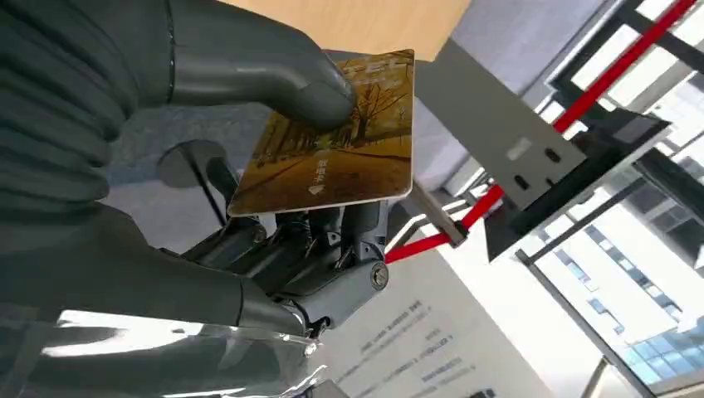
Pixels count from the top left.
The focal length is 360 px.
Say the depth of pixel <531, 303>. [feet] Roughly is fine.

10 feet.

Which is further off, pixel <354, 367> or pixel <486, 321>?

Pixel <354, 367>.

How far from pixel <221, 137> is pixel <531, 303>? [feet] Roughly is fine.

10 feet.

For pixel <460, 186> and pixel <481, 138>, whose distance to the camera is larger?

Pixel <460, 186>.

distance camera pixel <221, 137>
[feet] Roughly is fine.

5 feet.

